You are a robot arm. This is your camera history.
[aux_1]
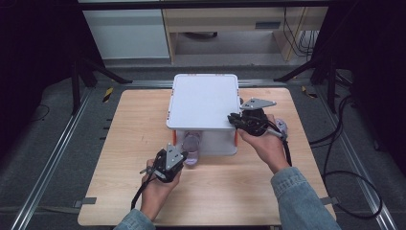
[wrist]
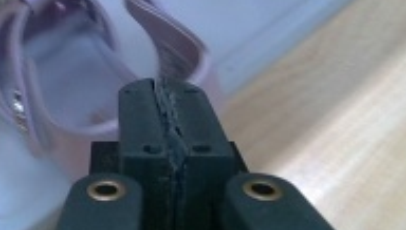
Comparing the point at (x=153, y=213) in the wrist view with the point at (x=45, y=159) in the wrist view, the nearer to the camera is the point at (x=153, y=213) in the wrist view.
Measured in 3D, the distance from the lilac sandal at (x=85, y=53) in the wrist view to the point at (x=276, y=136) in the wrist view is 9 cm.
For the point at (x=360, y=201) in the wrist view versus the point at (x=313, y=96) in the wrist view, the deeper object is the point at (x=313, y=96) in the wrist view.
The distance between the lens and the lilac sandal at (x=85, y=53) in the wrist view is 21 cm.
